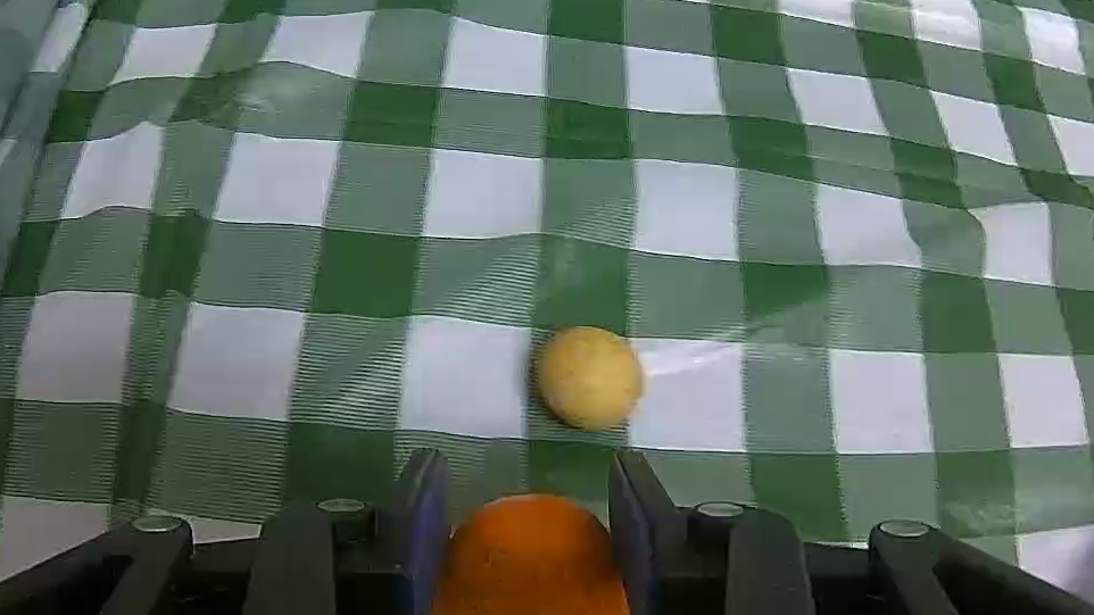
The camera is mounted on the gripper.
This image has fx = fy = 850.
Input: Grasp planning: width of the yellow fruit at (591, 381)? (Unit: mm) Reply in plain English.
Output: Somewhere near 26 mm.
